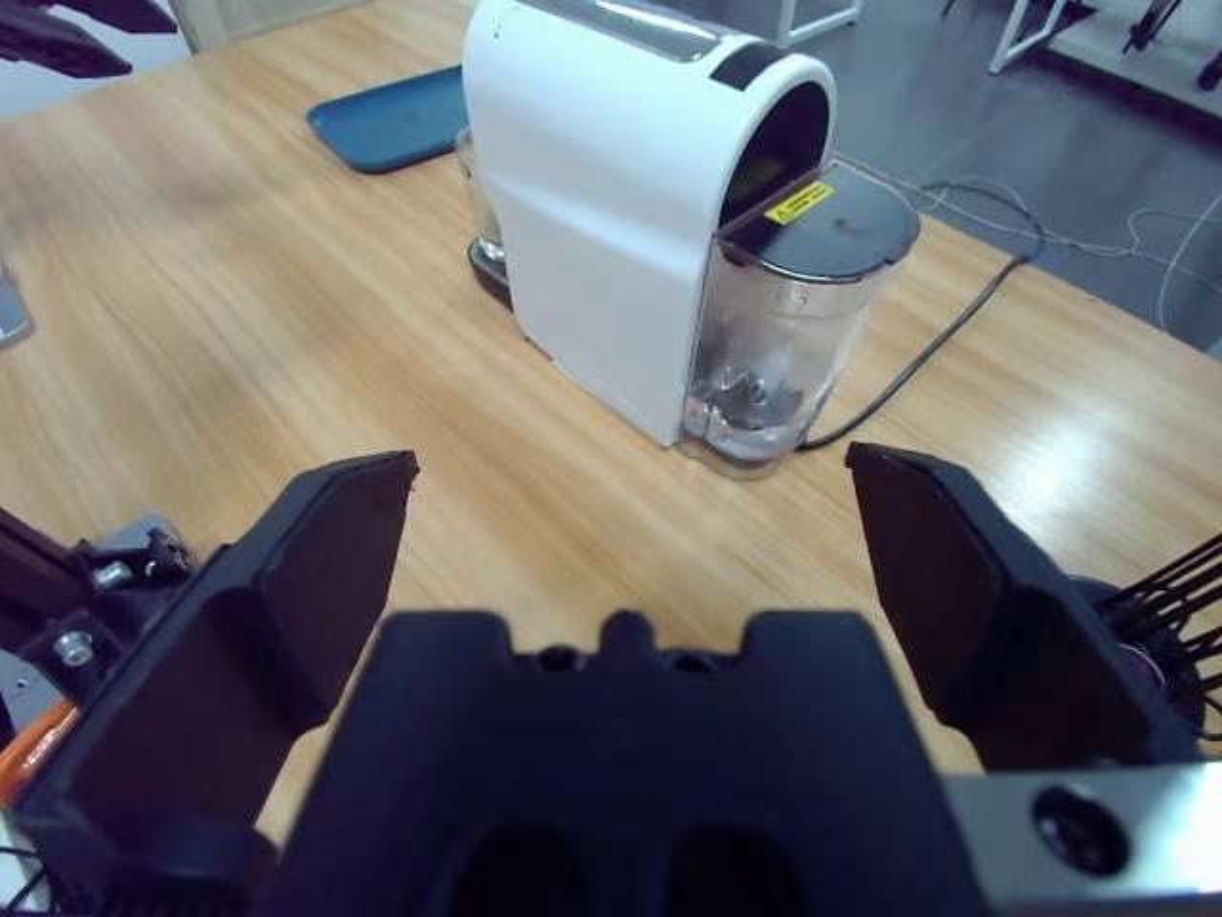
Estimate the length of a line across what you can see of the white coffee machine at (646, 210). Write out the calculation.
Physical size ≈ 23.3 cm
Edge pixels: (559, 367), (745, 35)
Size in pixels = √((745 − 559)² + (367 − 35)²) = 381 px
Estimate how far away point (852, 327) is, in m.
0.29
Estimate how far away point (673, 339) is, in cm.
32.2
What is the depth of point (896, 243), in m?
0.27
